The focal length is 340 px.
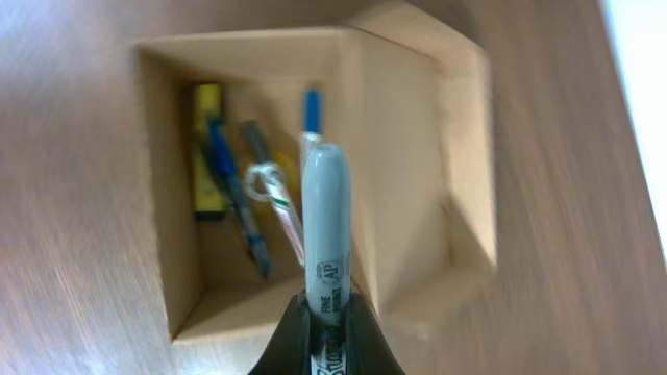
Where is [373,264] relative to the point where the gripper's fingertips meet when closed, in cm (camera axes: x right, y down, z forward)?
(3.0, 1.9, 13.9)

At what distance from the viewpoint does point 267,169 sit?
299mm

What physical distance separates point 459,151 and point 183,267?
260 millimetres

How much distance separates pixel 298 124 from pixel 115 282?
0.217 metres

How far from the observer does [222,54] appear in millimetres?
231

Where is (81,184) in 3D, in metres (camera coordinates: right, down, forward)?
(-0.215, -0.001, 0.290)

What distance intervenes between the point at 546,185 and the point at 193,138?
355 millimetres

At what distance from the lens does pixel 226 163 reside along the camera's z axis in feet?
0.938

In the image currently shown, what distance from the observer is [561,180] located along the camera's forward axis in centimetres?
35.8

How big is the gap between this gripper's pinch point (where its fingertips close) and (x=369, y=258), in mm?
143

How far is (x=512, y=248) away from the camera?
13.90 inches

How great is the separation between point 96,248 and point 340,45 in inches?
10.57

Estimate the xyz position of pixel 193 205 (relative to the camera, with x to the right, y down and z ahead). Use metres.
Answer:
(-0.118, 0.017, 0.291)

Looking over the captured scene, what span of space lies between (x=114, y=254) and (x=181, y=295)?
0.317 ft

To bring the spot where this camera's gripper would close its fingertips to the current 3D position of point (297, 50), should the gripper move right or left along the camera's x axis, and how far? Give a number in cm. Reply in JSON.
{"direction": "left", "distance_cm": 2.3}

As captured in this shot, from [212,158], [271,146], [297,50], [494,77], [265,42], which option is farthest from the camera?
[494,77]

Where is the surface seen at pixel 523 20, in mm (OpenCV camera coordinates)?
(198, -170, 344)

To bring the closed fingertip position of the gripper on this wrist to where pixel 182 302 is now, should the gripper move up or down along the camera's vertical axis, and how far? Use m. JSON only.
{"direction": "down", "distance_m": 0.052}

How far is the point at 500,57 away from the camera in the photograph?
1.121 feet

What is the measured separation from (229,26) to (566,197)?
0.381 m

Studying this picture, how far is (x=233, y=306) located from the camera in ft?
0.875

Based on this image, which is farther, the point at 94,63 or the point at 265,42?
the point at 94,63

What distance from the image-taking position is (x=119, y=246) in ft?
0.975

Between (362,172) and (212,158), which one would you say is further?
(212,158)

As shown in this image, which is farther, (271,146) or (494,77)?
(494,77)

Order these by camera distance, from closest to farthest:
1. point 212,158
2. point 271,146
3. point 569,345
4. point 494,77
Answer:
point 212,158 → point 271,146 → point 494,77 → point 569,345

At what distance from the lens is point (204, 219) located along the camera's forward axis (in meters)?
0.295
